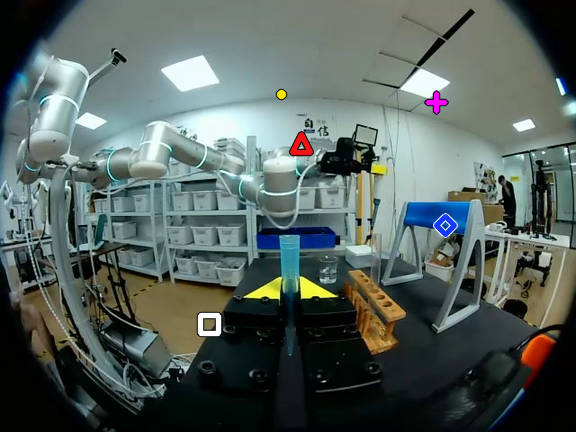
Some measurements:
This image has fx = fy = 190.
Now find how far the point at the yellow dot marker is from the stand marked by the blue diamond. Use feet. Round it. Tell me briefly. Around 9 ft.
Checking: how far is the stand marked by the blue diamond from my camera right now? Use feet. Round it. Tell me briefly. 1 ft or so.
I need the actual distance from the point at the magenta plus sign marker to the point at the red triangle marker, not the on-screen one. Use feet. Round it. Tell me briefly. About 8 ft.
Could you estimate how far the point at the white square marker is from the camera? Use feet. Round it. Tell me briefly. The camera is 4 ft from the point at the white square marker.
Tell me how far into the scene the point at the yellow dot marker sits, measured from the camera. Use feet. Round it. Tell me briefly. Close to 8 ft.
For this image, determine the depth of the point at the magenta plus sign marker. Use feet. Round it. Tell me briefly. Roughly 7 ft from the viewpoint.
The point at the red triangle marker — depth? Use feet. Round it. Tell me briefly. That's 8 ft.
